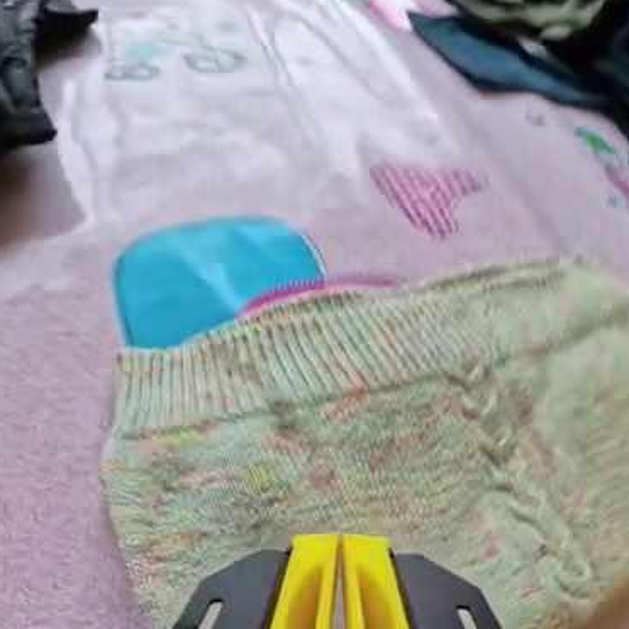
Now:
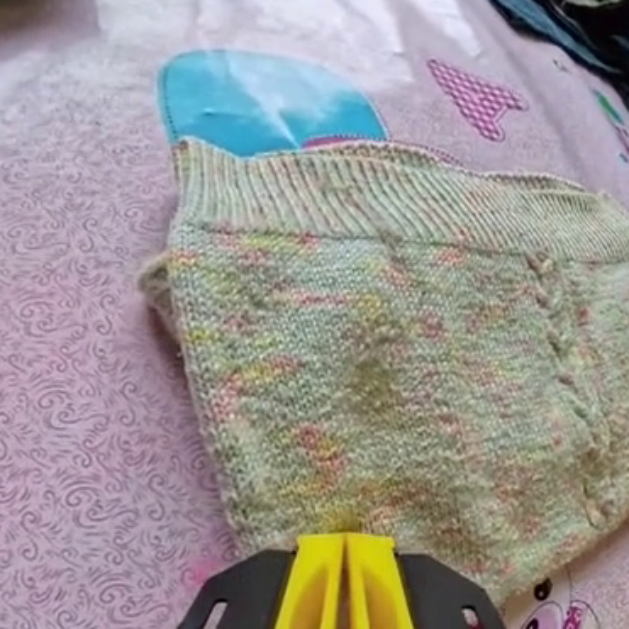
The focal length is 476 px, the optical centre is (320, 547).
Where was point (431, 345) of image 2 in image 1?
[322, 494]
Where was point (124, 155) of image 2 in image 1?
[91, 359]
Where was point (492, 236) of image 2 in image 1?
[401, 367]
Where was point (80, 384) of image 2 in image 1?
[74, 555]
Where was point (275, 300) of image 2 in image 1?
[181, 484]
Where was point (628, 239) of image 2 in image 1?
[595, 304]
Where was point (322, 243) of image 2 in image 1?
[218, 427]
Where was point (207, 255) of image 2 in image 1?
[127, 458]
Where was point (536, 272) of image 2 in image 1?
[462, 385]
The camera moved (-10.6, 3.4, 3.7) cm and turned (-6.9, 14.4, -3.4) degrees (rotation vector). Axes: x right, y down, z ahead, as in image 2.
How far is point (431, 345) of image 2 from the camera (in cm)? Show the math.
Match in image 1: (322, 494)
Lens distortion: too large to triangulate
Estimated depth ≈ 20.2 cm
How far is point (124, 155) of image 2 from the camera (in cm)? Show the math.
Match in image 1: (91, 359)
Lens distortion: too large to triangulate
Estimated depth ≈ 17.9 cm
